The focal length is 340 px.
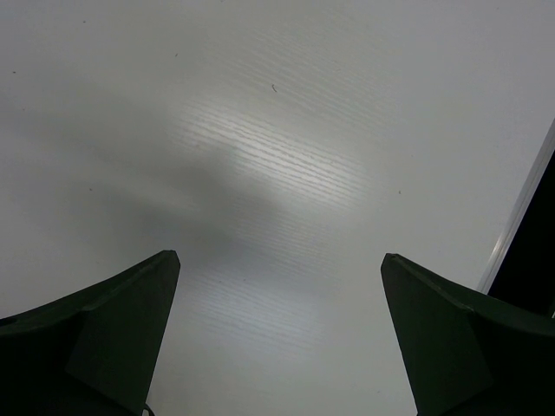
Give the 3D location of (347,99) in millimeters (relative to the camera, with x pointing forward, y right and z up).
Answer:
(272, 51, 90)

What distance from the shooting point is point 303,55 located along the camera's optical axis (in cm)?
26.0

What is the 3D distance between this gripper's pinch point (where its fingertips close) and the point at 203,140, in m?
0.144

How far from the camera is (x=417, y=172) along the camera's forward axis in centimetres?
29.3

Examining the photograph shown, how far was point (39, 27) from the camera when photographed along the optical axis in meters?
0.226

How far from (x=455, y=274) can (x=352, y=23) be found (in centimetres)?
23.8

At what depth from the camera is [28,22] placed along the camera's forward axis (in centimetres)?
22.5

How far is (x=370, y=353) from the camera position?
12.45 inches

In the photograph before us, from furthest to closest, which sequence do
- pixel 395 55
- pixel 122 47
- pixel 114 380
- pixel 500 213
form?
1. pixel 500 213
2. pixel 395 55
3. pixel 122 47
4. pixel 114 380

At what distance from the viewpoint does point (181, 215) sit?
0.264 meters

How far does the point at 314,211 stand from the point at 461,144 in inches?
5.68

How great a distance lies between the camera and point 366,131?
279 mm

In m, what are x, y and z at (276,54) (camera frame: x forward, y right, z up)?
(0.256, -0.006, 0.119)

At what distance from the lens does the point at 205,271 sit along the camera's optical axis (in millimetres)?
275

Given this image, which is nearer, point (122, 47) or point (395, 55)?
point (122, 47)

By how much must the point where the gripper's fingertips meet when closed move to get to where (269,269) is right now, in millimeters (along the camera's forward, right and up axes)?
(135, -9, -26)

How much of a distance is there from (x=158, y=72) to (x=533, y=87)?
0.318m

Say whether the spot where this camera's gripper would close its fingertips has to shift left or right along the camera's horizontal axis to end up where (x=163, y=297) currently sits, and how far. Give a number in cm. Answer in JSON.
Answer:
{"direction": "left", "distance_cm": 4.4}

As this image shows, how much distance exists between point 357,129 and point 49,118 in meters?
0.228

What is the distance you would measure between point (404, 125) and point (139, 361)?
0.259m

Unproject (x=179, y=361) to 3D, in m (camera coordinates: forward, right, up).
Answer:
(0.284, -0.088, -0.125)

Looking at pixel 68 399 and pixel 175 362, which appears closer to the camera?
pixel 68 399

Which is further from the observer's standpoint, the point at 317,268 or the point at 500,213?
the point at 500,213

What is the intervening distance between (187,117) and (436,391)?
0.749 feet

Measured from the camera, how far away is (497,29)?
0.933 feet

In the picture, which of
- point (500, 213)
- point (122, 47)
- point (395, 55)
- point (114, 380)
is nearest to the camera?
point (114, 380)

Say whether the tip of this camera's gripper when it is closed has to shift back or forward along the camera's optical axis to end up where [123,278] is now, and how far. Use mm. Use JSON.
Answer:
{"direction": "back", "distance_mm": 41}
